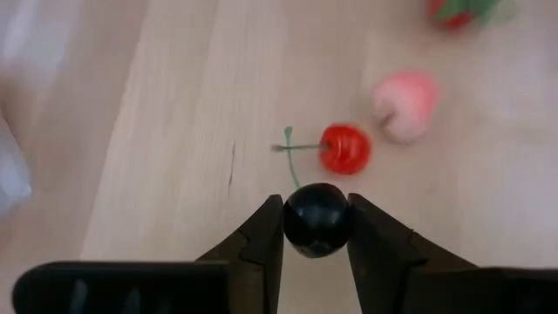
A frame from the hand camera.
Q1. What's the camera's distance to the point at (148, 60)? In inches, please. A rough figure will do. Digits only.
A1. 7

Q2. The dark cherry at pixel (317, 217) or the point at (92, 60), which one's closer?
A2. dark cherry at pixel (317, 217)

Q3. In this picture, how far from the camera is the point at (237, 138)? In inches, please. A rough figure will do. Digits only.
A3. 6

